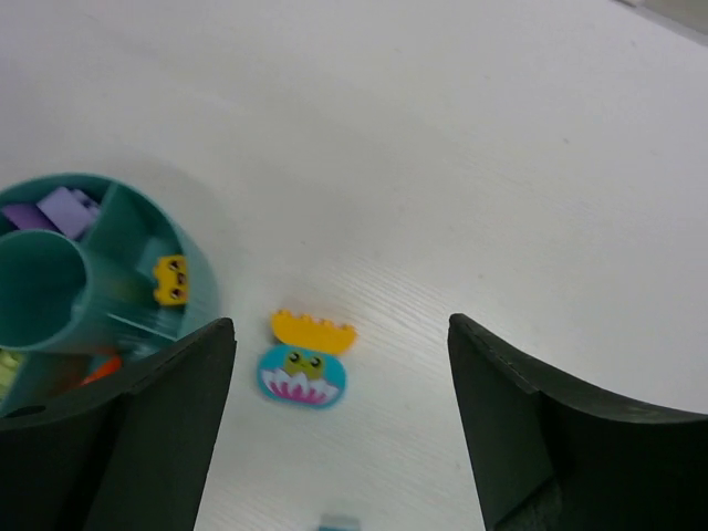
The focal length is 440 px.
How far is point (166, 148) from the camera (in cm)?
36.5
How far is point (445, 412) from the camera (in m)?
0.332
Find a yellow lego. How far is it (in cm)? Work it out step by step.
Location: (170, 270)
Endpoints: (169, 256), (172, 306)
Size in pixels = sqrt((172 - 169)^2 + (306 - 256)^2) = 50 px
Real size: about 3.3 cm
Distance from the camera = focal length * real size / size in pixels = 440 * 3.3 / 50 = 29.0 cm
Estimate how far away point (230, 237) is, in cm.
35.2
